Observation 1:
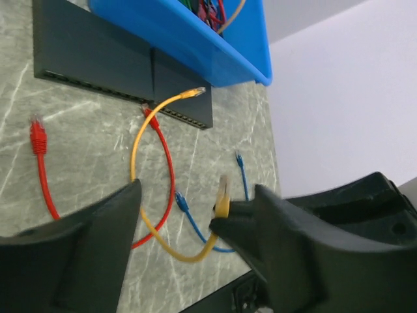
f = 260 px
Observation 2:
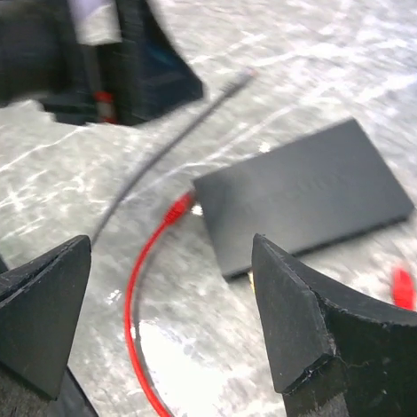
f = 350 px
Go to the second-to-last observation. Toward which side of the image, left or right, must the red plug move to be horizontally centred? Right.
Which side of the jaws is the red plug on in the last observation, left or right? Right.
